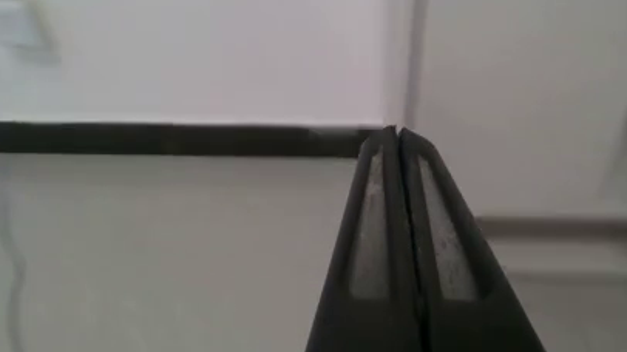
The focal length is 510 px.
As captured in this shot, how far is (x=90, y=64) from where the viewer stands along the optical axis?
73.6 centimetres

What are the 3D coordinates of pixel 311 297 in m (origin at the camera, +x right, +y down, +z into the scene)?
(-0.003, 0.154, 0.646)

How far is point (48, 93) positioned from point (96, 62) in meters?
0.100

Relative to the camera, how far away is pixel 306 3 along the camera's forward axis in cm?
65.5

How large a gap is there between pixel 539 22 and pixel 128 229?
23.26 inches

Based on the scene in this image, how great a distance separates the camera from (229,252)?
69.7cm

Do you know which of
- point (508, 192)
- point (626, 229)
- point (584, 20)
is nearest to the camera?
point (584, 20)

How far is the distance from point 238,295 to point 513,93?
41.3cm

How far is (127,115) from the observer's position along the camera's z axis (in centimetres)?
78.8

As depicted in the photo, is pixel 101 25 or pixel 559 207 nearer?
pixel 559 207

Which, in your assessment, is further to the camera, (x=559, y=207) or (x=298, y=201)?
(x=298, y=201)

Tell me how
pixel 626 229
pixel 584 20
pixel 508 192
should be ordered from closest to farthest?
pixel 584 20 < pixel 508 192 < pixel 626 229

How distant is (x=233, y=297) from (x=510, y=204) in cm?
35.8

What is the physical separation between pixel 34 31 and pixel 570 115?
2.190 feet

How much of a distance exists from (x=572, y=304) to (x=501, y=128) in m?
0.297

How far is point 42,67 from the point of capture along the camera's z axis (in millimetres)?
743

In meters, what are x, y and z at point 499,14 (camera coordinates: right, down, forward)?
(0.155, -0.135, 0.405)

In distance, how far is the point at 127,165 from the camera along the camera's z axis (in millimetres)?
816

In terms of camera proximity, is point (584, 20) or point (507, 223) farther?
point (507, 223)

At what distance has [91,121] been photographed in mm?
797

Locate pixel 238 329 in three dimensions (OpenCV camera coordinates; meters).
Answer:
(-0.090, 0.185, 0.617)

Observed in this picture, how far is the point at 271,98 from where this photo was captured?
75.2cm

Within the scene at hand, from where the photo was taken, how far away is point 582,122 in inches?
18.66
